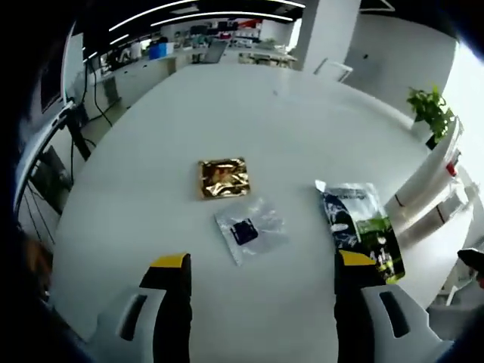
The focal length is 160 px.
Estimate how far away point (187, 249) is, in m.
0.136
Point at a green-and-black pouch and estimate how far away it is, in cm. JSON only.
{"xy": [361, 229], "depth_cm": 16.3}
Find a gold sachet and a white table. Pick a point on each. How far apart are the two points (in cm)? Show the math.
Gold sachet: pixel (224, 178), depth ≈ 19.4 cm
White table: pixel (151, 151), depth ≈ 21.2 cm
Difference across the image ≈ 13.7 cm
Depth difference = 21.2 - 19.4 = 1.8 cm
Total distance = √(difference across the image² + depth difference²) = √(13.7² + 1.8²) = 13.8 cm
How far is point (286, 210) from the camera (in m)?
0.176
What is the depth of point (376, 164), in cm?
26.2
